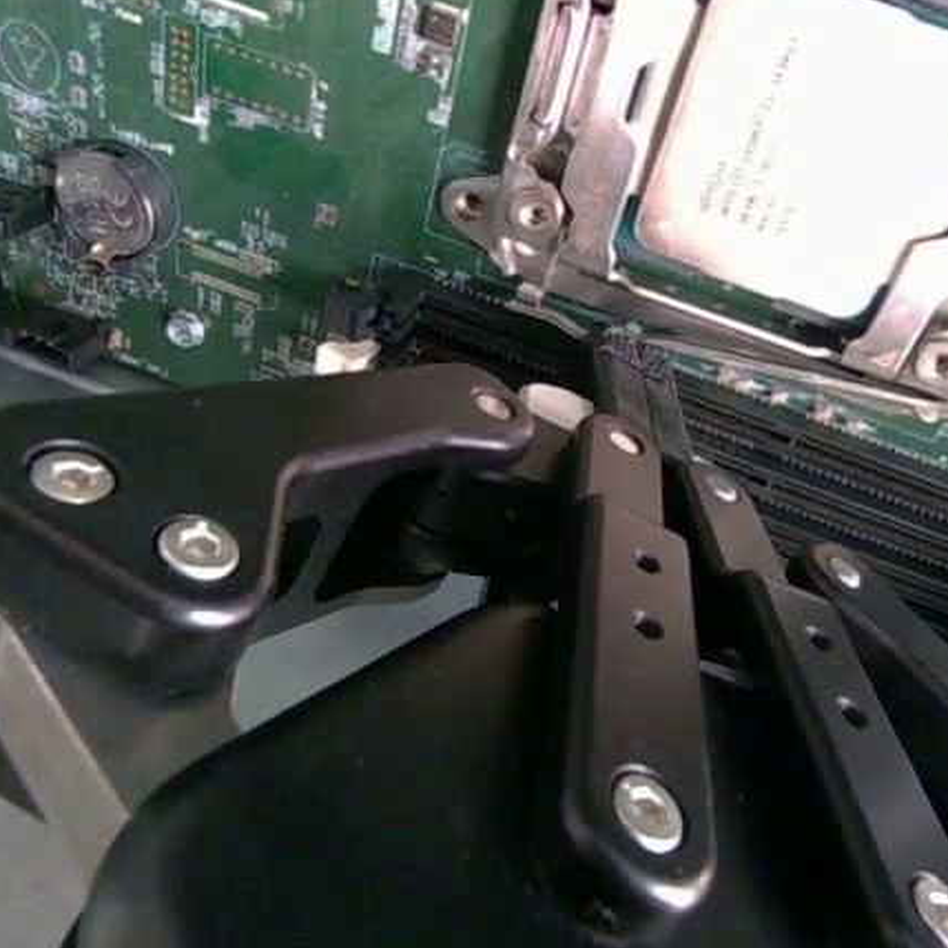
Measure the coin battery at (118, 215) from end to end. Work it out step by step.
Physical size ≈ 2.1 cm
Edges: (96, 144), (132, 257)
Apparent size = sqrt((132 - 96)^2 + (257 - 144)^2) = 119 px
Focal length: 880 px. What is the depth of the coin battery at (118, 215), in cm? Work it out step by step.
Distance from the camera = focal length * physical size / apparent size = 880 * 2.1 / 119 = 15.5 cm
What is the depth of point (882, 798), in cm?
7.5
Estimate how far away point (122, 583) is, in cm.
6.6
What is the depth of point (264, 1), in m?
0.14
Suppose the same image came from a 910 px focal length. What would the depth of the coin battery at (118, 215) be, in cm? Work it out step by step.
Distance from the camera = focal length * physical size / apparent size = 910 * 2.1 / 119 = 16.1 cm
